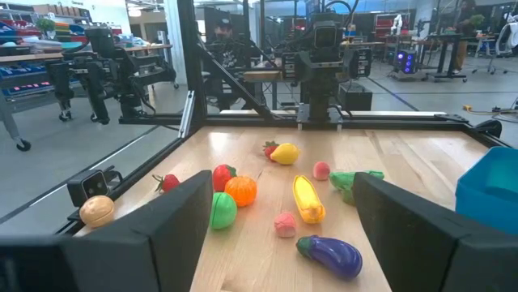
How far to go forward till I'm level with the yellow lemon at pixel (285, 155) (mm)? 393
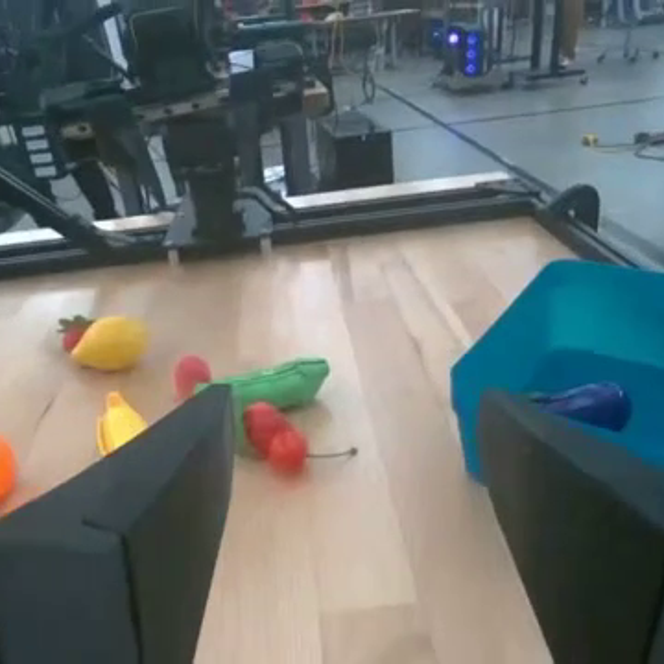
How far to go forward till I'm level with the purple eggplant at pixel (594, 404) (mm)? 215
